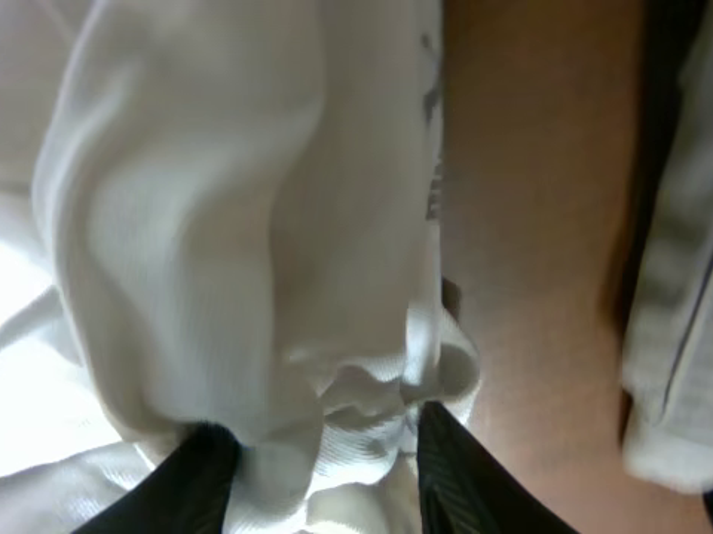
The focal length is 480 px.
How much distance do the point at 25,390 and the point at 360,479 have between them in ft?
0.234

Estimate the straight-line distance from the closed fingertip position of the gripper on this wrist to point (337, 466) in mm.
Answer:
8

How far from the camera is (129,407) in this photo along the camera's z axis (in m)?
0.090

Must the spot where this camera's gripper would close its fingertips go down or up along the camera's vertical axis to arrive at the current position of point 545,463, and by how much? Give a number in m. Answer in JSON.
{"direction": "down", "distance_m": 0.019}

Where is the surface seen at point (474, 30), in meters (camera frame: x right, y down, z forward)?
(0.017, -0.034, 0.070)

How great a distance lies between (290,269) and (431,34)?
4.3 cm

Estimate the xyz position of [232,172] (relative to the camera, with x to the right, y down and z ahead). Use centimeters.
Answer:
(-1.9, -1.4, 7.3)

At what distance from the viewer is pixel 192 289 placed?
79 mm

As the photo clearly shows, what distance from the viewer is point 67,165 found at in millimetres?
71

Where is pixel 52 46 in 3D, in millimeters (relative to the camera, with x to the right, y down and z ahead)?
(-42, -31, 64)

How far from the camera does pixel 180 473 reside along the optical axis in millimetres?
64

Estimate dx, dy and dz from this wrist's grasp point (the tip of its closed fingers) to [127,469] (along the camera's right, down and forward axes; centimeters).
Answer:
(-4.8, 1.2, 1.3)

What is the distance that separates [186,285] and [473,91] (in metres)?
0.055

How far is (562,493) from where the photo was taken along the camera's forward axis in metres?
0.142

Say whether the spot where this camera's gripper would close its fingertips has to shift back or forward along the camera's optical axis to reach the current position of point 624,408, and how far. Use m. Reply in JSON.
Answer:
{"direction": "forward", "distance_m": 0.029}

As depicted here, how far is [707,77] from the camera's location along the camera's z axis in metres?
0.064

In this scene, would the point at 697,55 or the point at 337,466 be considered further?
the point at 337,466

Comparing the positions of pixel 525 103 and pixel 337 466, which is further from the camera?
pixel 337 466

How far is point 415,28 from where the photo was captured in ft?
0.224

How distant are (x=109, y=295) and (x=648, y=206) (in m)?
0.099

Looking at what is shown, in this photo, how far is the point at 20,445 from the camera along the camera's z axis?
0.333 ft

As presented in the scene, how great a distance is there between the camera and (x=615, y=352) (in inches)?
4.40

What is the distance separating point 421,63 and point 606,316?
2.71 inches

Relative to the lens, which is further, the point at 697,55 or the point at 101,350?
the point at 101,350

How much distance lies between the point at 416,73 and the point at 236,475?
7.7 centimetres
